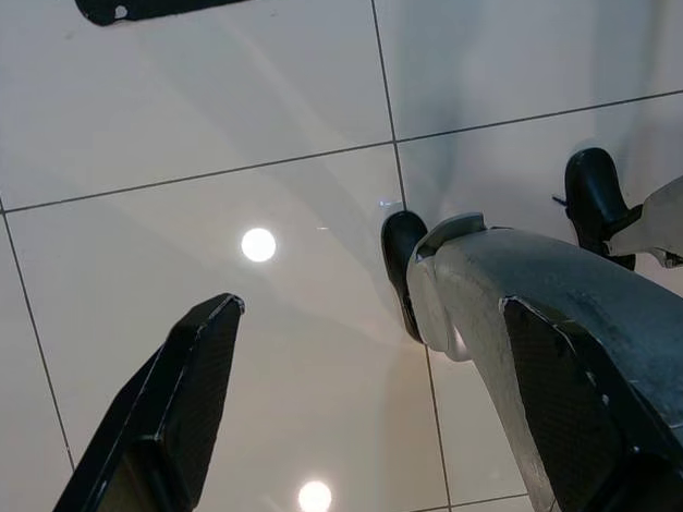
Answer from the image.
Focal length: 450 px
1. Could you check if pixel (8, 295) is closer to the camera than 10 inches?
no
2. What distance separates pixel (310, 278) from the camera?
24.4 inches
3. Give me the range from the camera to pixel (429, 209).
24.1 inches
